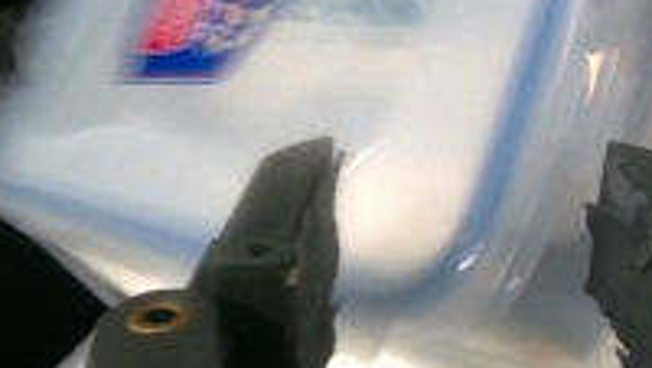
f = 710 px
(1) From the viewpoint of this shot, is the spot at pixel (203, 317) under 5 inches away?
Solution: yes
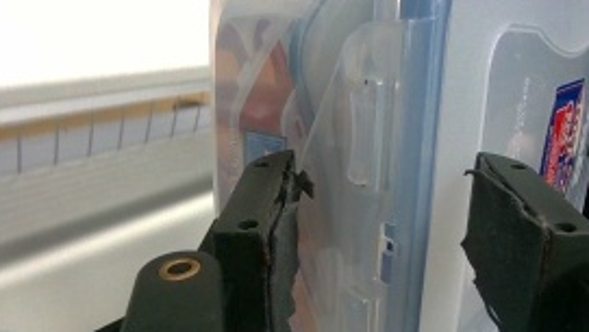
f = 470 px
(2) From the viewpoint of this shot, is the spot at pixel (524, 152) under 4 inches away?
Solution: no
